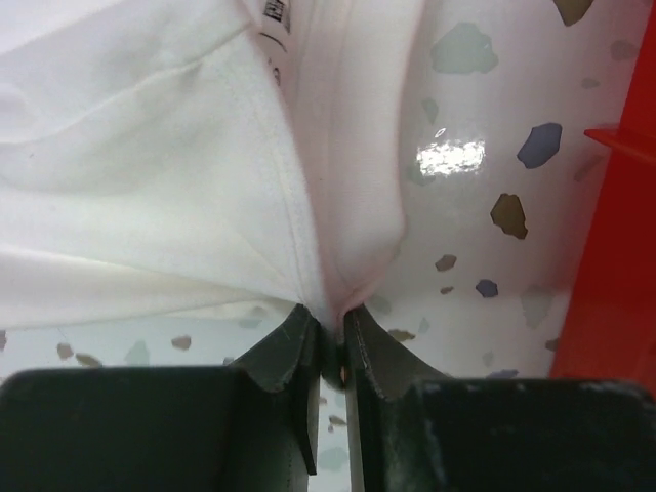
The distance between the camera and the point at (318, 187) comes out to 143 mm.
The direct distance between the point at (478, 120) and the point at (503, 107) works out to 9 mm.
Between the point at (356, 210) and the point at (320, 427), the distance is 120 mm.
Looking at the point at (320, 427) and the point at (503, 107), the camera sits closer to the point at (503, 107).
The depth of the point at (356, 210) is 146 mm.
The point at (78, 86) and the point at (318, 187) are 86 mm apart.
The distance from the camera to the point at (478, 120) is 130 mm.
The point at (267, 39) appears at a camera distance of 124 mm.
